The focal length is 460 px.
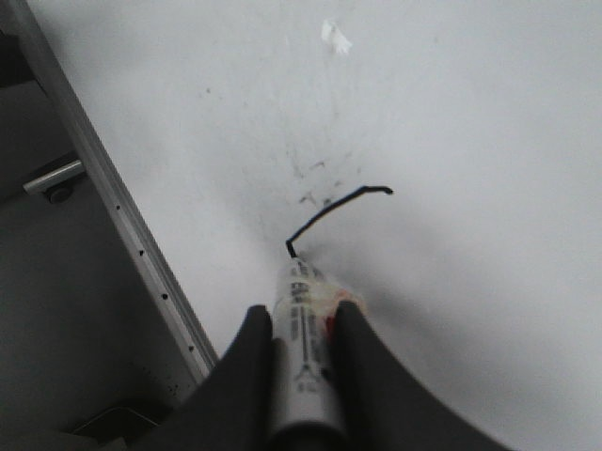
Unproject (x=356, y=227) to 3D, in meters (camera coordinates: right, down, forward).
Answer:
(0.020, 0.005, 0.183)

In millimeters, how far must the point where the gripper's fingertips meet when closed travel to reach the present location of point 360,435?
45

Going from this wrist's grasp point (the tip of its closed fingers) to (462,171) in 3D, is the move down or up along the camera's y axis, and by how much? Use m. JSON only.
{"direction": "up", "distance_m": 0.047}

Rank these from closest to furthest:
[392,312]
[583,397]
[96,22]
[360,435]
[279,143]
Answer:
[360,435] → [583,397] → [392,312] → [279,143] → [96,22]

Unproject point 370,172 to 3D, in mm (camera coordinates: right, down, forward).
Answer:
(25, -17, 179)

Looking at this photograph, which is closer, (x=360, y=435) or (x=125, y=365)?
(x=360, y=435)

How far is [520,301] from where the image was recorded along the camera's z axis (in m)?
0.150

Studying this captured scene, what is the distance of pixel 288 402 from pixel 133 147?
21.4 centimetres

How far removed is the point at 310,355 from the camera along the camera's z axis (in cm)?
9.6

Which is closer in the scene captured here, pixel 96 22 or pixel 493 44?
pixel 493 44

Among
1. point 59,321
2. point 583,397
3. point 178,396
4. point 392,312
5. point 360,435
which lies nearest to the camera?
point 360,435

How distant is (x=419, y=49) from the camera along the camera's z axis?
16.6 centimetres

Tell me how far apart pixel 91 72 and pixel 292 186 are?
0.551 feet

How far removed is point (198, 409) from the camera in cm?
7.1

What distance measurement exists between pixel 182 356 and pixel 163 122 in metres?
0.122

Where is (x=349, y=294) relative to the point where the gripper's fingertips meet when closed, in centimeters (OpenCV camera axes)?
(1.7, -0.1, 6.2)

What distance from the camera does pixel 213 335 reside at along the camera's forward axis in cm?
23.0

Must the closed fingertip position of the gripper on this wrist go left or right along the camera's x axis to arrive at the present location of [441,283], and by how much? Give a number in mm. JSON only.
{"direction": "right", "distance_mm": 48}

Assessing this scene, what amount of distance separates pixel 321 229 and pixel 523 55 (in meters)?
0.095

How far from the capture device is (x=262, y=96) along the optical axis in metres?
0.207

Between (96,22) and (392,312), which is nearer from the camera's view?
(392,312)

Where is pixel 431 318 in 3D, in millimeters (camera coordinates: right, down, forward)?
(46, 37, 167)

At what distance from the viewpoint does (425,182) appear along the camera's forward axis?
0.166m

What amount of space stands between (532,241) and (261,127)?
0.395 feet

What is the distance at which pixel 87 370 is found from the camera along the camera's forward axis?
1.112 meters

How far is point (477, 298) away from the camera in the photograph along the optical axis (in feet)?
0.517

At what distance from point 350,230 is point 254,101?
75 mm
